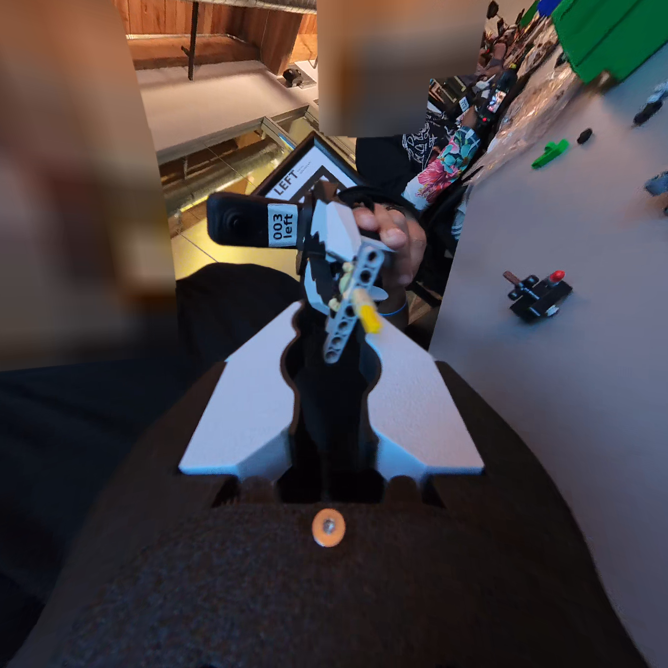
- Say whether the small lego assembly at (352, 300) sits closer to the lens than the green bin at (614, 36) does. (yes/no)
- yes
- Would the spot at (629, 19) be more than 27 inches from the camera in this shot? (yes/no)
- no
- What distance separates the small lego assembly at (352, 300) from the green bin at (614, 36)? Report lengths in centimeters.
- That's roughly 45.2 centimeters.
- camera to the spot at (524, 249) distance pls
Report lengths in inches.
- I'd estimate 10.4 inches.
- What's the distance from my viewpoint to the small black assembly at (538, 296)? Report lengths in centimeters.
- It's roughly 18.1 centimeters from the lens.
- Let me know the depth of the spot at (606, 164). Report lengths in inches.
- It's 9.4 inches away.
